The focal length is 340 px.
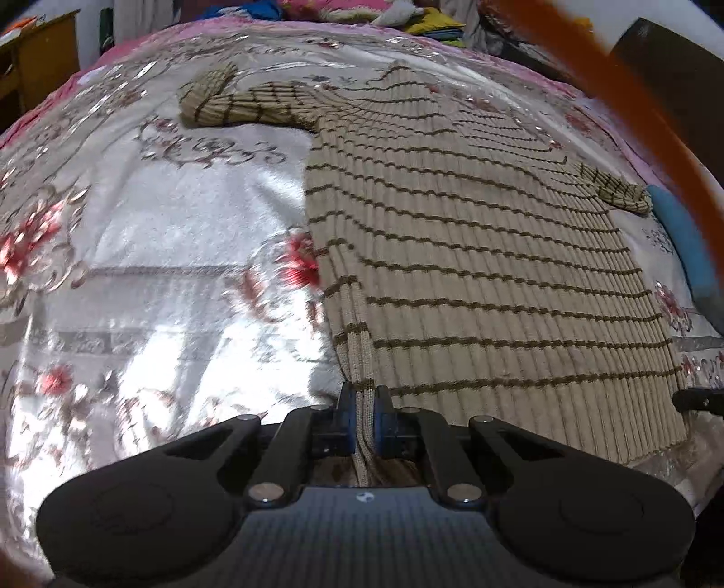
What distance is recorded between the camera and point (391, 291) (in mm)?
189

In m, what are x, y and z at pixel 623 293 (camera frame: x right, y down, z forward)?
(0.234, -0.020, 0.242)

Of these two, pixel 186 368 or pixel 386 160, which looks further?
pixel 386 160

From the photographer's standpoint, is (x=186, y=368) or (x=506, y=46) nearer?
(x=186, y=368)

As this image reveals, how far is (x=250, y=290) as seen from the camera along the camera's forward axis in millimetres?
190

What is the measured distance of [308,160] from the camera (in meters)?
0.24

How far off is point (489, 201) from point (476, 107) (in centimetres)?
35.0

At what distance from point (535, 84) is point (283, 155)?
1047 mm

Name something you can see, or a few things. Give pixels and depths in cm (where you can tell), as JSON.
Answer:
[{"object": "beige ribbed sweater", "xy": [475, 253], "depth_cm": 22.1}, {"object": "shiny floral bedspread", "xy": [158, 253], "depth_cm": 19.2}, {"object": "orange strap", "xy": [634, 104]}]

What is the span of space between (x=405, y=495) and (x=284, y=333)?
0.13 metres

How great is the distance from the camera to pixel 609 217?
11.94 inches

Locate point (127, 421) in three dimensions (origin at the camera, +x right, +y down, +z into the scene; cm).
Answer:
(-12.2, 5.4, 13.6)

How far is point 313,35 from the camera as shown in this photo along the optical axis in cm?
61.5

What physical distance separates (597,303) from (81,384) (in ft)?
1.19

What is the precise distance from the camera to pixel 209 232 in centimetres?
20.6

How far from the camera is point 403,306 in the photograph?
0.19 metres

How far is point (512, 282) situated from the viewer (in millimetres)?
215

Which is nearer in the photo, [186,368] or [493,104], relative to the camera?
[186,368]
